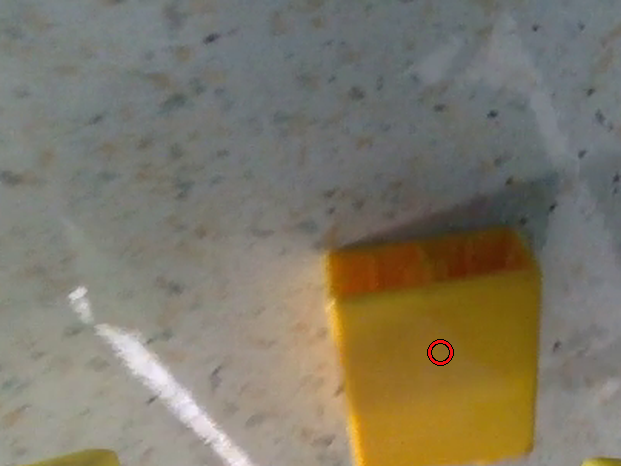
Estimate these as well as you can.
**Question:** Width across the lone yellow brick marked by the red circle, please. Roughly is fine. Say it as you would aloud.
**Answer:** Thirty-one millimetres

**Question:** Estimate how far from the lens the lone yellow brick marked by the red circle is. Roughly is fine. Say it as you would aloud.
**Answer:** Ninety-two millimetres

